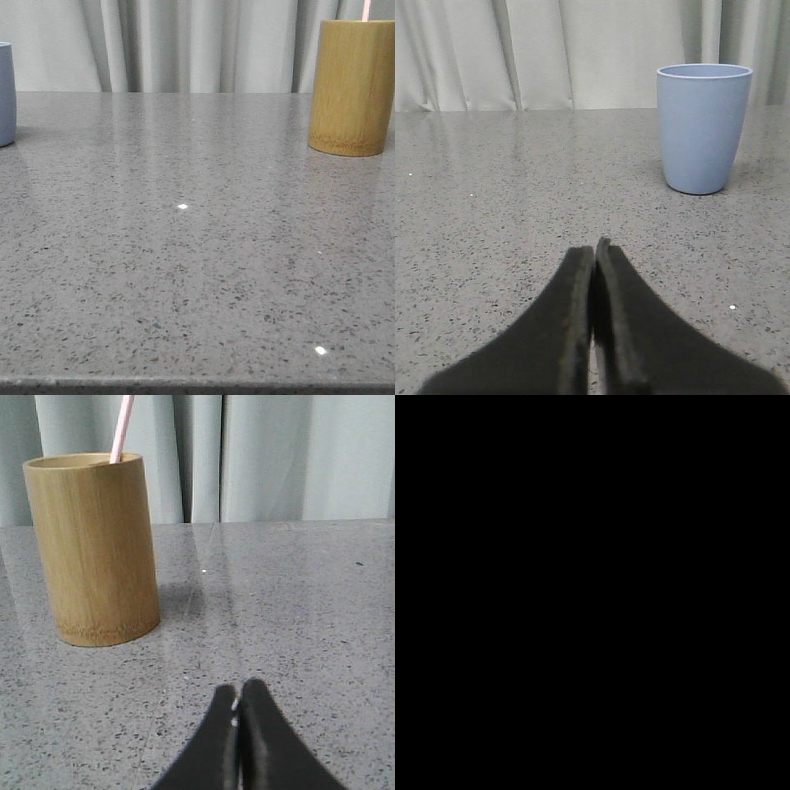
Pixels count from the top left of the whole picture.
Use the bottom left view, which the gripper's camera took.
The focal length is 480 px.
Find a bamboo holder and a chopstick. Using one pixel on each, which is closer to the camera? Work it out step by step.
Bamboo holder: pixel (95, 551), depth ≈ 32.0 cm
Chopstick: pixel (124, 413), depth ≈ 36.8 cm
Comparison: 32.0 < 36.8
Answer: bamboo holder
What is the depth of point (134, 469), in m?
0.326
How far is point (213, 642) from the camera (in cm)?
35.2
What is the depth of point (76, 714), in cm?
27.8
